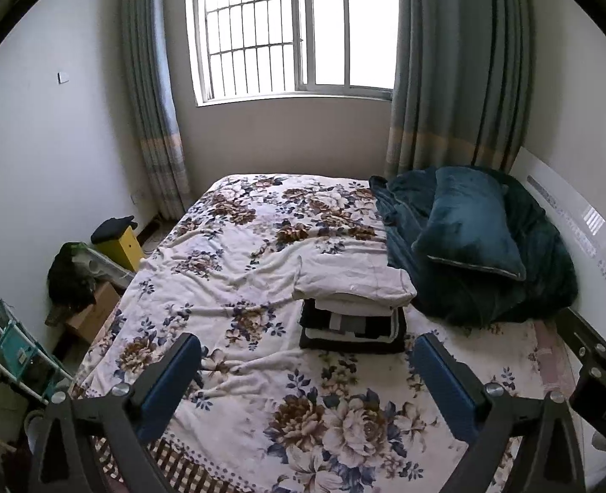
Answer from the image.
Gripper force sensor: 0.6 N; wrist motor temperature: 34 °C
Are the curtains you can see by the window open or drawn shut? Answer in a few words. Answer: They are open.
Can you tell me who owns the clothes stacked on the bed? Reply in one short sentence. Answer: I can't tell from the photo who owns those clothes.
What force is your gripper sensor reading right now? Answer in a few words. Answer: 0.6 N
Is the folded white garment at x=355, y=282 more distant from the camera than 130 centimeters? Answer yes or no. Answer: no
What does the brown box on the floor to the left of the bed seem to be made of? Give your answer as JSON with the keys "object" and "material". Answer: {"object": "brown box", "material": "cardboard"}
